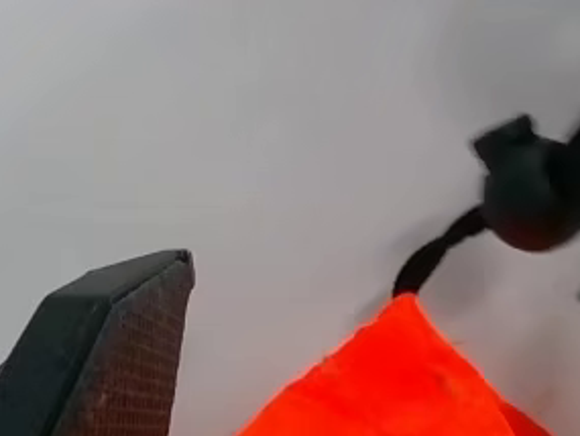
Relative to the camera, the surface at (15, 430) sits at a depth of 64 mm.
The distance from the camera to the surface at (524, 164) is 122 mm.
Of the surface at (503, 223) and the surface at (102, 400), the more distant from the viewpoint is the surface at (503, 223).
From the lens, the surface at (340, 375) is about 135 mm away.
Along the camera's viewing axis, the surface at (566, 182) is 119 mm out.
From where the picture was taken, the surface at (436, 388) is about 129 mm away.
